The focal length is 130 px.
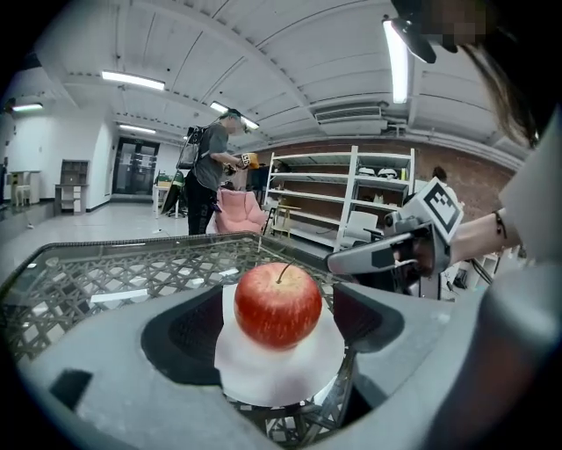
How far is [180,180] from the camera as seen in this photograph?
3.274 feet

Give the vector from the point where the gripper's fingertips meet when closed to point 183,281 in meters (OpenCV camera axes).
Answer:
(-0.172, 0.047, 0.072)

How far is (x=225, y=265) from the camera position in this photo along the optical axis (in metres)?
0.263

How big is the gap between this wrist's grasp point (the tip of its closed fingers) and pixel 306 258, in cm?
25.4

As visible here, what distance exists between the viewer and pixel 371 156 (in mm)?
1945

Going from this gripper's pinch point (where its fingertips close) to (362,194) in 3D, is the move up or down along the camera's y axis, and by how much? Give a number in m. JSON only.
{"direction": "up", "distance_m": 0.633}

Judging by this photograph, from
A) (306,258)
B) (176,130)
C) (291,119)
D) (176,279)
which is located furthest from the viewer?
(176,130)

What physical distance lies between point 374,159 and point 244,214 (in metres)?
2.459

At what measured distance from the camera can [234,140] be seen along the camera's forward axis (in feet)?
15.081

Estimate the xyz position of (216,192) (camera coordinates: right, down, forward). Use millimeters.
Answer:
(-626, -287, 1191)

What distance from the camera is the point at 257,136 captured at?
3907 millimetres

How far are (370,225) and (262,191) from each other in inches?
118.45

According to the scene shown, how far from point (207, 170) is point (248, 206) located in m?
0.873

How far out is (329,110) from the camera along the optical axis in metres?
2.119

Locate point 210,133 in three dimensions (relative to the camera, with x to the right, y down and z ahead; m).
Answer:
(-0.663, -0.828, 1.019)

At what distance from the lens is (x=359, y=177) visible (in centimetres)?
205.7

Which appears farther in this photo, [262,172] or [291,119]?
[262,172]

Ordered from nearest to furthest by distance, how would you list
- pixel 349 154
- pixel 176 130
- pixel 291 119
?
pixel 349 154 → pixel 291 119 → pixel 176 130

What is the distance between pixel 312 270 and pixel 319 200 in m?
3.051

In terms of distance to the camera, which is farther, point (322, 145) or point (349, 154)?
point (322, 145)

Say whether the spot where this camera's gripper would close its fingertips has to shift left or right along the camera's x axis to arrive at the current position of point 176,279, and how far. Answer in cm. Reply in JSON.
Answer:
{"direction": "left", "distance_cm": 18.4}

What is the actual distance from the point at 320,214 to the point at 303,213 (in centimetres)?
51.2

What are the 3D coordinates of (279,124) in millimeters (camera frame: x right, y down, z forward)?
(-50, -2731, 3237)

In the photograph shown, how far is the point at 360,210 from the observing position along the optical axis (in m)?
2.551

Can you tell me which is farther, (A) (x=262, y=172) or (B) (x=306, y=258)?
(A) (x=262, y=172)

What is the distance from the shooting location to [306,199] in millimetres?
3365

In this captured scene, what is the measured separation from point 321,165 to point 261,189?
1.878 meters
